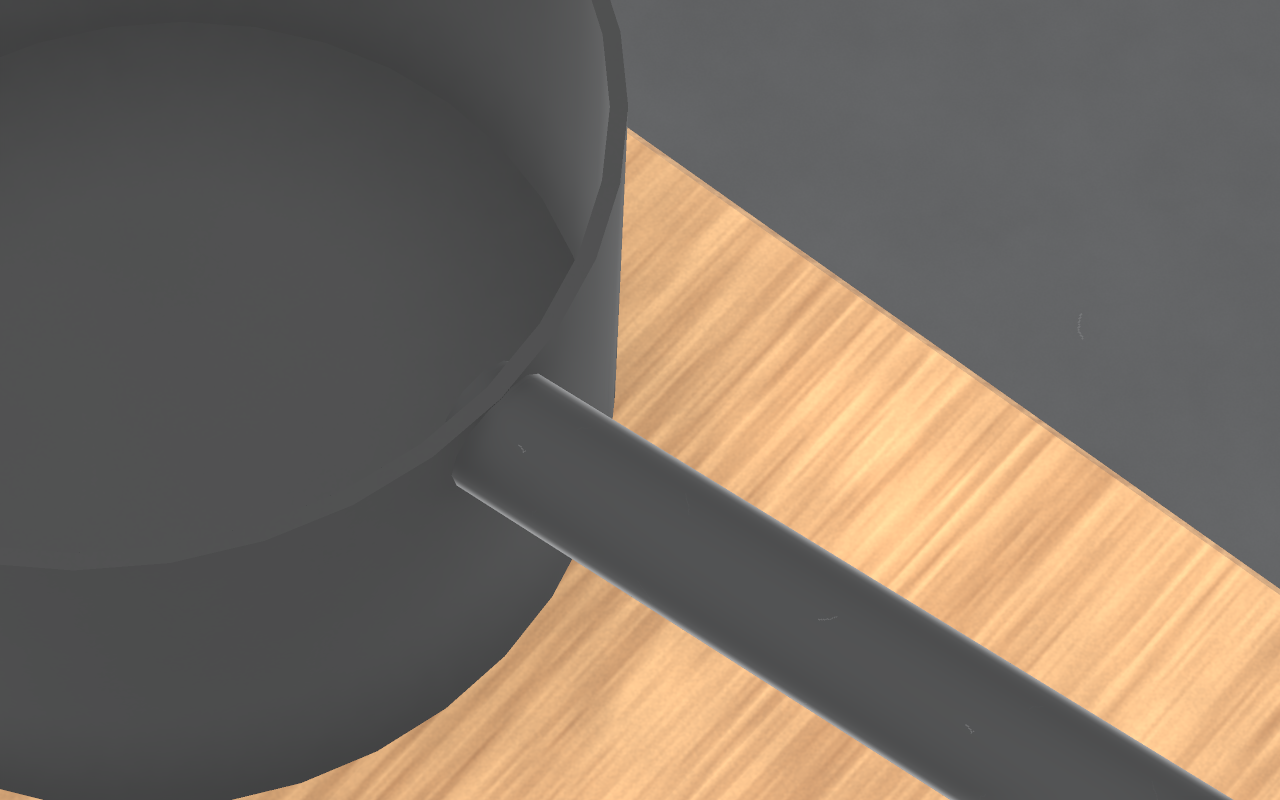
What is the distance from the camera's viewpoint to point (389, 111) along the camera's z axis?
2.662ft

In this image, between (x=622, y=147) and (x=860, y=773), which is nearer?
(x=622, y=147)

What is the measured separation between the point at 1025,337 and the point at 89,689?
0.944 meters

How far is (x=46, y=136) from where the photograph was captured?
2.653ft

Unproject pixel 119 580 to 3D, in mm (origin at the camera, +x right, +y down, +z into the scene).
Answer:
(-80, 28, 666)

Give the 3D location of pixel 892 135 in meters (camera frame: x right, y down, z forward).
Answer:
(0.097, -0.102, 1.657)

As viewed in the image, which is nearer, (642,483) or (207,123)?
(642,483)

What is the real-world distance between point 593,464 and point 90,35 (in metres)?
0.198

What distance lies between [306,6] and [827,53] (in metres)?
0.878

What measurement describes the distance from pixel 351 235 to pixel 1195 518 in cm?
82.2

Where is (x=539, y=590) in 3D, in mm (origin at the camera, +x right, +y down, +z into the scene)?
(-18, 33, 756)

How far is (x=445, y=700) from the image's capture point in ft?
2.466

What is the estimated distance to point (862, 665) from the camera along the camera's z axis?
0.639 meters

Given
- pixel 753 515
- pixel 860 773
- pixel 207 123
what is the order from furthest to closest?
pixel 207 123, pixel 860 773, pixel 753 515

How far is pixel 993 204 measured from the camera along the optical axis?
5.387 ft

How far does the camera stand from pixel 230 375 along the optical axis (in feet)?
2.569

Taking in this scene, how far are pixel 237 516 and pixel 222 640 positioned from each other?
3.18 inches

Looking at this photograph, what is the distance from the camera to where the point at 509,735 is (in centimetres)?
75.2

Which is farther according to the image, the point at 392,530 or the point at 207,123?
the point at 207,123

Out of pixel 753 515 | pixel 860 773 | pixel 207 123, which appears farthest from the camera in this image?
pixel 207 123

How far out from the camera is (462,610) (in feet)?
2.387

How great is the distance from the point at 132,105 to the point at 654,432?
120mm

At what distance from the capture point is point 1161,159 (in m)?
1.652
